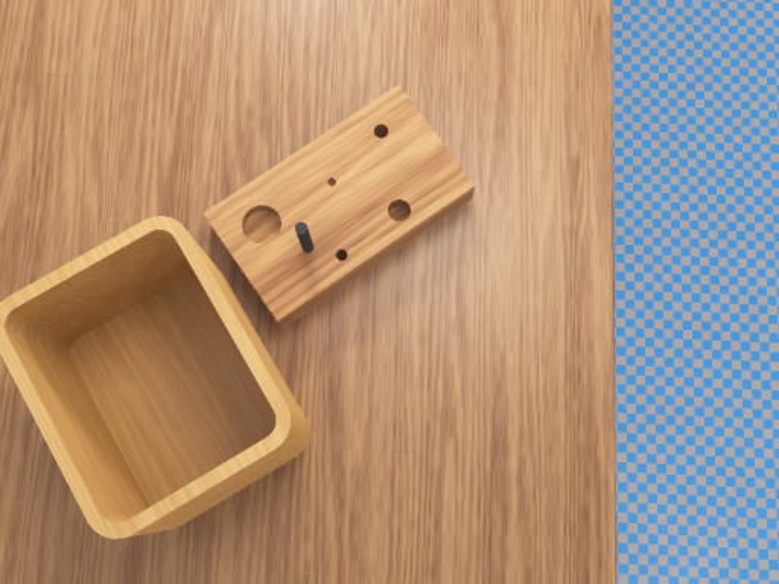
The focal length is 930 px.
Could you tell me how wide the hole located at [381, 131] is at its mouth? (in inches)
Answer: 0.4
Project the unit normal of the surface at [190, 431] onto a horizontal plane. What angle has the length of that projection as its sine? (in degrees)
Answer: 0
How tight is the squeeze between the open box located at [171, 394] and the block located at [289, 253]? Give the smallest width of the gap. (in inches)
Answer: 0.5
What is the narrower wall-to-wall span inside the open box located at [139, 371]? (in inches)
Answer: 4.1
